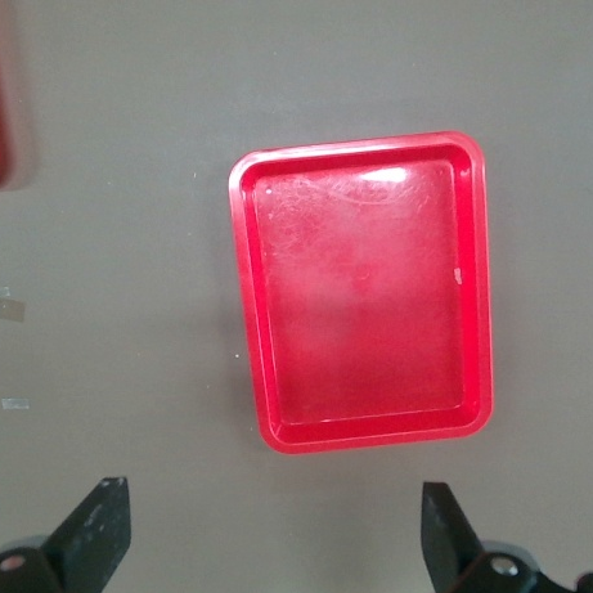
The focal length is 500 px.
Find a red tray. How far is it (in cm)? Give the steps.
Pixel: (363, 234)
Endpoints: (352, 141), (384, 444)
Size in the image = sqrt((384 - 352)**2 + (444 - 141)**2) = 305 px
Real size ~ 33.3 cm
Distance = focal length * real size / size in the image = 500 * 33.3 / 305 = 54.6 cm
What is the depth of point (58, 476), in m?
0.601
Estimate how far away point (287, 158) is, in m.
0.515
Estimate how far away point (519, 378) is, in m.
0.585
